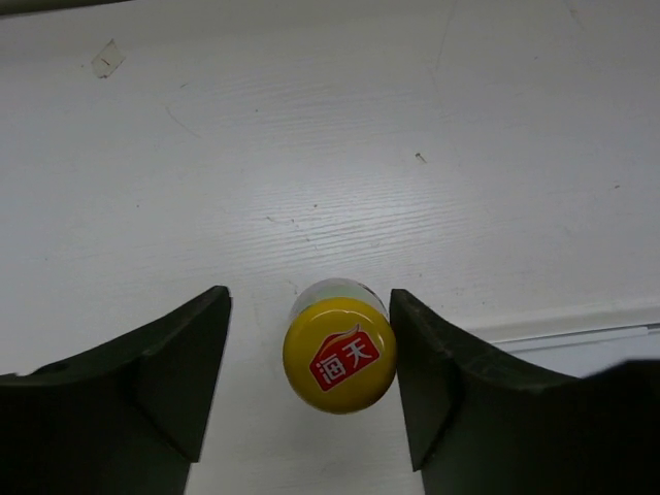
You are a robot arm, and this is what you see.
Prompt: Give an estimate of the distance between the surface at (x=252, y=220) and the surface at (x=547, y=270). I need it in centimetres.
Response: approx. 22.5cm

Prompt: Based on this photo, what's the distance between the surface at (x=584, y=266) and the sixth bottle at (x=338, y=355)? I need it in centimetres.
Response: approx. 26.8cm

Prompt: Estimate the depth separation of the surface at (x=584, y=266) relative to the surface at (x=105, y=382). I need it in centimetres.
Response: approx. 23.0cm

